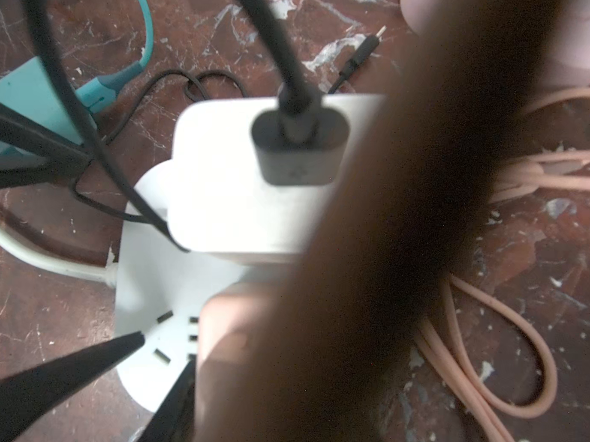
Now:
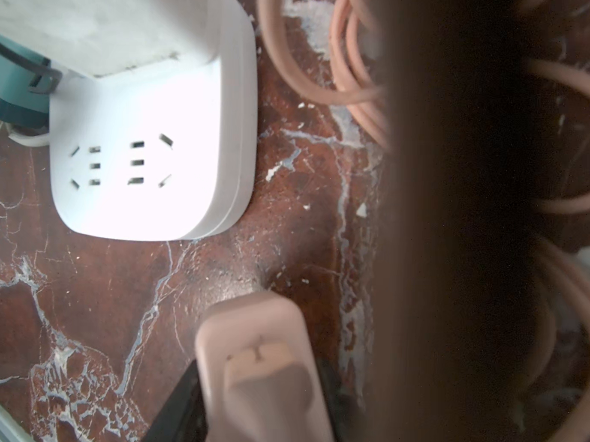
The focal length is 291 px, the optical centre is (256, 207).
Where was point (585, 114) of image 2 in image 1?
[530, 352]
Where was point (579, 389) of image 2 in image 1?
out of view
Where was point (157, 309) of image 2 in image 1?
hidden
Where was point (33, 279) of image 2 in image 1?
out of view
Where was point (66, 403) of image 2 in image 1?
out of view
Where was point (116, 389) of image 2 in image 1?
out of view
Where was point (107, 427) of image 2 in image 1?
out of view
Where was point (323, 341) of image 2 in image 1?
out of view
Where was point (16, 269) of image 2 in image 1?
out of view
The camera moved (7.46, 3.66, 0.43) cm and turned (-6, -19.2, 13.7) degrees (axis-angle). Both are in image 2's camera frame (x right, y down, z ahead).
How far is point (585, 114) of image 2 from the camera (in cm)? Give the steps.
In image 1: (530, 352)
Lens distortion: small, but non-square pixels can throw off triangulation
Depth by eye ≈ 7.6 cm
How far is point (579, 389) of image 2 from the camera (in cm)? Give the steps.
In image 1: out of view, so can't triangulate
Depth by eye ≈ 7.7 cm
